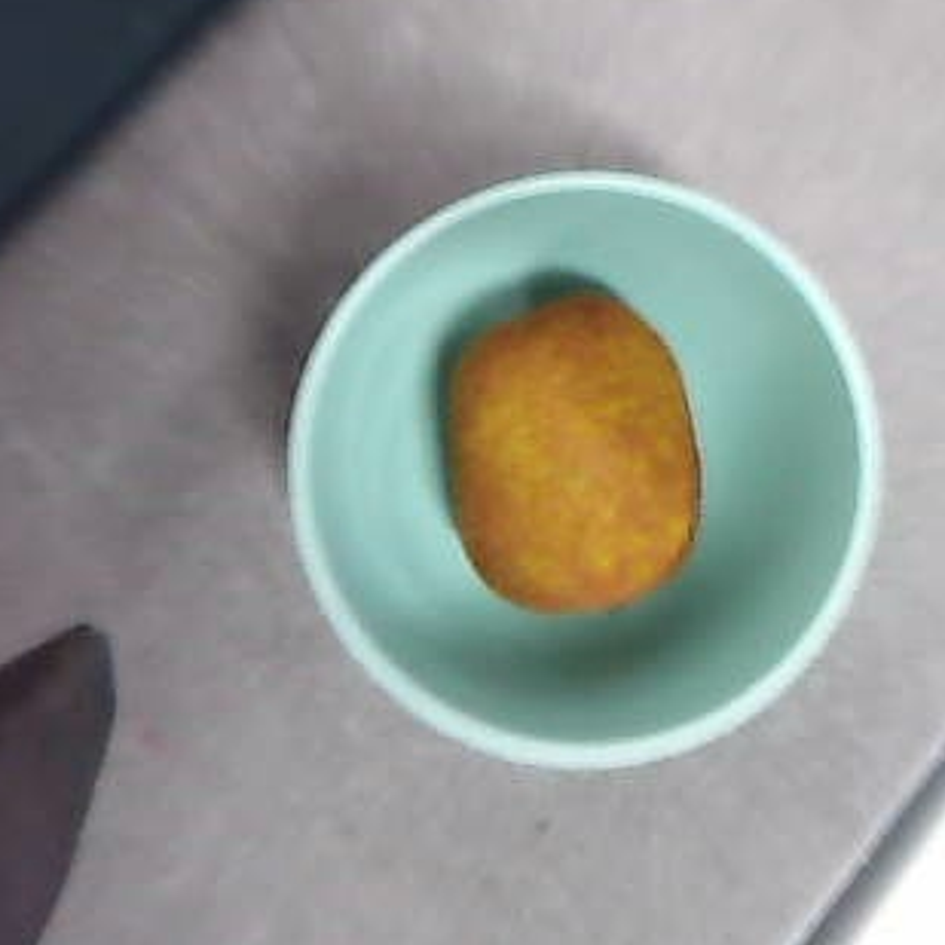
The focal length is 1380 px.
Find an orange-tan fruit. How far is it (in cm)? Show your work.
Location: (570, 448)
Opposite edges: (555, 298), (589, 611)
Size in the image = √((589 - 555)² + (611 - 298)²) = 315 px
Actual size ≈ 6.9 cm
Distance from the camera = focal length · actual size / size in the image = 1380 · 6.9 / 315 = 30.2 cm
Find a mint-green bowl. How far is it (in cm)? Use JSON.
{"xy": [368, 509], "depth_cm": 30.7}
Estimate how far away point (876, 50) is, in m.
0.361
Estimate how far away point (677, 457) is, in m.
0.304
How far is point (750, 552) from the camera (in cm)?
31.4
